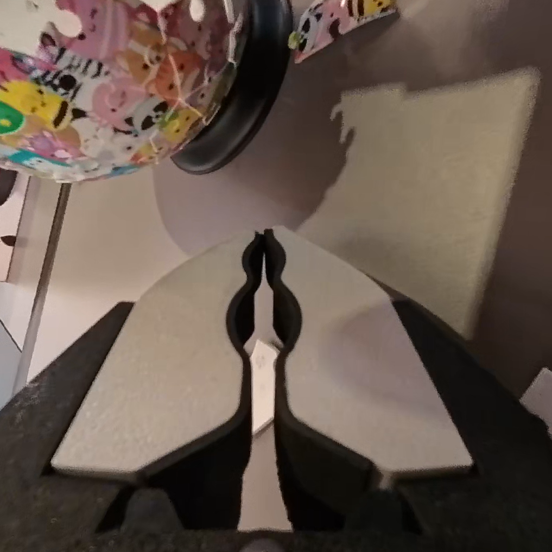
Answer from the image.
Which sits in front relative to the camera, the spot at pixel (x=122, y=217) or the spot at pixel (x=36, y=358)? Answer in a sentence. The spot at pixel (x=122, y=217) is nearer.
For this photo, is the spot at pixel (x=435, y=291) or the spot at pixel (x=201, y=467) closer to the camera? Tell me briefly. Should be the spot at pixel (x=201, y=467).
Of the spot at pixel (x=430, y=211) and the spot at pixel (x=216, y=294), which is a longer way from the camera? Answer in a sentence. The spot at pixel (x=430, y=211) is deeper.
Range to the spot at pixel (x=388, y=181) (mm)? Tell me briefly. Roughly 130 mm from the viewpoint.
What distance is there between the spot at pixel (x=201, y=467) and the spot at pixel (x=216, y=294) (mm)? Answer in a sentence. I get 39 mm.
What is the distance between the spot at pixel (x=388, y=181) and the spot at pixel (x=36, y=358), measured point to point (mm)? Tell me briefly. Around 300 mm.
